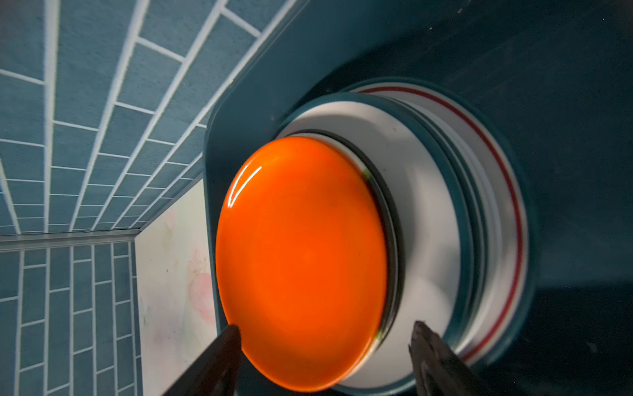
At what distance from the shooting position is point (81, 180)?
1.214 ft

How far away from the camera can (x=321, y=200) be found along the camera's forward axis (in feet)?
0.450

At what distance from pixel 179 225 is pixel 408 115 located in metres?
0.480

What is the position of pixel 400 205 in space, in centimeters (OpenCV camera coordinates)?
(4.2, -0.1, 11.7)

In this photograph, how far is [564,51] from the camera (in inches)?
4.54

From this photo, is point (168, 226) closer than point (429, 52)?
No

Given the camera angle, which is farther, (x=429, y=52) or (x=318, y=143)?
(x=429, y=52)

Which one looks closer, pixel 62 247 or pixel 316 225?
pixel 316 225

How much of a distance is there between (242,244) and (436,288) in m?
0.144

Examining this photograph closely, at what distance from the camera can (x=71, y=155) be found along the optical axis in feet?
0.996

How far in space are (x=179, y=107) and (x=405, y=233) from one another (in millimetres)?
287

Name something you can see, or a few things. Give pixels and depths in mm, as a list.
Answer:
- plates [428,205]: 109 mm

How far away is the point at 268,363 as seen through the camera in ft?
0.505

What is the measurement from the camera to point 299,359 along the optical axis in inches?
5.63

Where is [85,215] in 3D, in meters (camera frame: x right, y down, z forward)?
(-0.550, 0.018, 0.519)

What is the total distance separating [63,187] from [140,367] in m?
0.554

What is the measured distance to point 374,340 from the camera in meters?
0.112

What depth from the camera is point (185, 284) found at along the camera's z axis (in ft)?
1.410
